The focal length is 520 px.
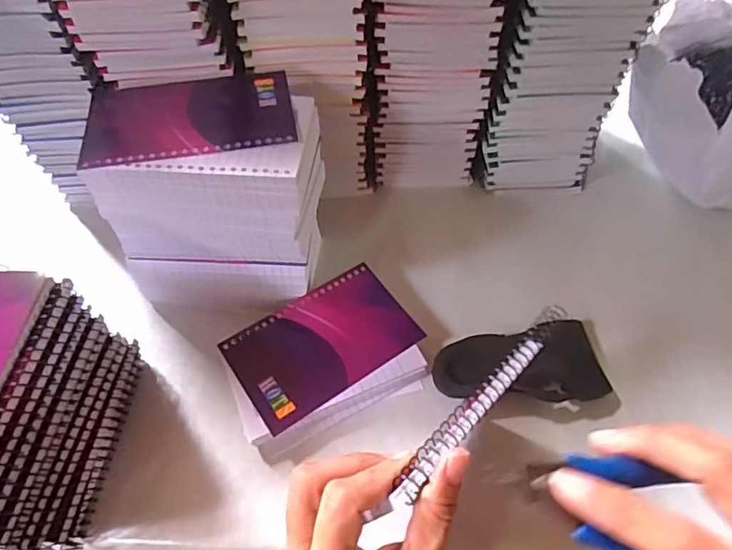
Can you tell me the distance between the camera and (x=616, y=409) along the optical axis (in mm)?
369

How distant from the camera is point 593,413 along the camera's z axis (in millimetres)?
367

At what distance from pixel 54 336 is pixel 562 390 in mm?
321

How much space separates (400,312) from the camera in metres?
0.39

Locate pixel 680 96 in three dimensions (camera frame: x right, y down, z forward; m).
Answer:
(0.241, -0.137, 0.405)

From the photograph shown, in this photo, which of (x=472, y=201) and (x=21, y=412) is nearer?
(x=21, y=412)

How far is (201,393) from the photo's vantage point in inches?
14.68

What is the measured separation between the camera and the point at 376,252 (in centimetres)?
44.8

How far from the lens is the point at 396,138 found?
0.45 m

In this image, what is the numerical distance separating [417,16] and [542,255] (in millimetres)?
216

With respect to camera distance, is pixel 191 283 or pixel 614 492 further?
pixel 191 283

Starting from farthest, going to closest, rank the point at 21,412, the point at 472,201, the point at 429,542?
1. the point at 472,201
2. the point at 21,412
3. the point at 429,542

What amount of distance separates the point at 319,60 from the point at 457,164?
0.543ft

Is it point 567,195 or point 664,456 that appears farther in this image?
point 567,195

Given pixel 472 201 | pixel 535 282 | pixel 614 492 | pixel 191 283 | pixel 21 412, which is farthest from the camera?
pixel 472 201

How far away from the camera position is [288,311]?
0.39 meters

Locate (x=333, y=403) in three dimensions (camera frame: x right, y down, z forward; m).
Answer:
(-0.023, 0.087, 0.354)

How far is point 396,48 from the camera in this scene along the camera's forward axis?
37.6 cm

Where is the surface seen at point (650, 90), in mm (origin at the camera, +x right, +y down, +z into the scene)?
(235, -152, 435)

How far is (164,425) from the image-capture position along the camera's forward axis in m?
0.36

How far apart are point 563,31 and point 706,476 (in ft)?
0.97

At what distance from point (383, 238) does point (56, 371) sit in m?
0.27

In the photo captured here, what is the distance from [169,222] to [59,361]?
4.11 inches
